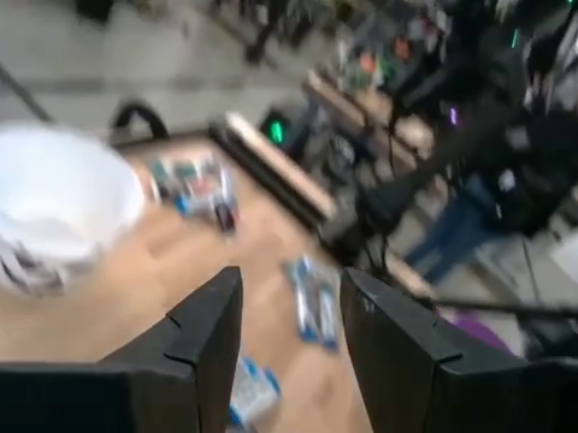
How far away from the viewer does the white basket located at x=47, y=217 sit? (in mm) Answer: I'd say 435 millimeters.
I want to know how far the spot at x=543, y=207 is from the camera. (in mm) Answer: Roughly 1757 millimeters from the viewpoint.
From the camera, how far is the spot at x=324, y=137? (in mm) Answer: Roughly 3138 millimeters from the viewpoint.
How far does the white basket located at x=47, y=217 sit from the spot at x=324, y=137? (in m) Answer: Roughly 2.831 meters.
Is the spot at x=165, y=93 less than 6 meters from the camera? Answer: yes
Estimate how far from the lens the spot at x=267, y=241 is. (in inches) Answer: That's 26.4 inches.
